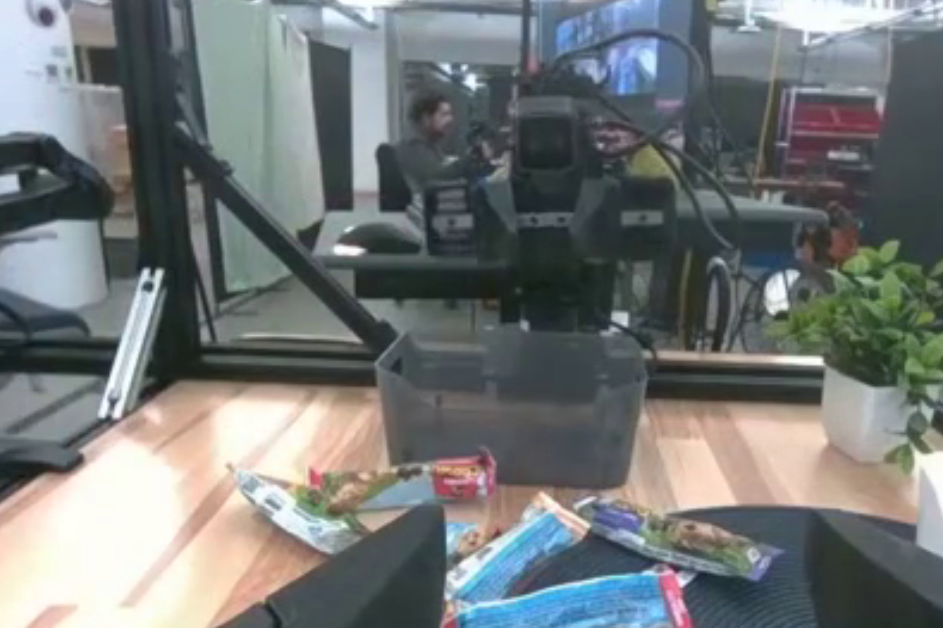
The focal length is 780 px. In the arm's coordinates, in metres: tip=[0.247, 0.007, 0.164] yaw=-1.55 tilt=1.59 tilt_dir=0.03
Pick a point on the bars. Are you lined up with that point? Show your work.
Bars: pixel (555, 614)
Going straight down, the gripper lands: below the picture
Gap right in the picture ≈ 0.002 m
Gap up in the picture ≈ 0.220 m
Picture right, in the arm's axes = (cos(yaw), sin(yaw)) = (cos(-1.55), sin(-1.55)) = (0.021, -1.000)
Picture up, in the arm's axes = (-sin(yaw), cos(yaw)) = (1.000, 0.021)
Move = gap right × picture right + gap up × picture up = 0.002 × (0.021, -1.000) + 0.220 × (1.000, 0.021) = (0.220, 0.003) m
Target = tip + move = (0.247, 0.007) + (0.220, 0.003) = (0.467, 0.010) m
Length of the move = √(0.220² + 0.003²) = 0.220 m
Lined up (within 0.02 m)? 0.220 ≥ 0.02, so no
